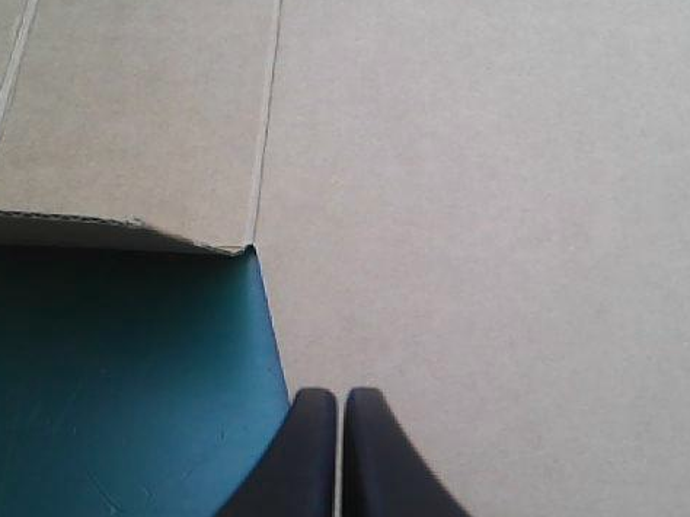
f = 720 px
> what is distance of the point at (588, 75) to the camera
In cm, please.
Estimated at 26.7 centimetres.
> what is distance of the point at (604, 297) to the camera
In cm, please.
Estimated at 23.6 centimetres.
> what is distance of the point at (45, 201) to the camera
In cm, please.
Estimated at 24.5 centimetres.
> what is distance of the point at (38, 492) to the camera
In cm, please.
Estimated at 21.3 centimetres.
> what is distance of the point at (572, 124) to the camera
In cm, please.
Estimated at 25.9 centimetres.
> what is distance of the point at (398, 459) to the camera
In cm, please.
Estimated at 9.4 centimetres.
